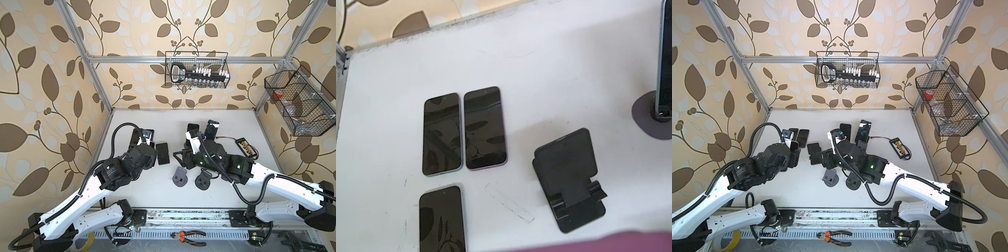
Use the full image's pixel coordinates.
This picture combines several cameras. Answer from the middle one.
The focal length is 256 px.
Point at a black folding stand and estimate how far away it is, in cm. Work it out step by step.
Location: (572, 177)
Endpoints: (544, 193), (597, 170)
Apparent span = √((597 - 544)² + (193 - 170)²) = 58 px
True span ≈ 7.1 cm
Depth = focal length × true span / apparent span = 256 × 7.1 / 58 = 31.3 cm
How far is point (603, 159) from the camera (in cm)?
39.6
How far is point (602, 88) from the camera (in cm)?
45.2
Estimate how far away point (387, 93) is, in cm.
53.2
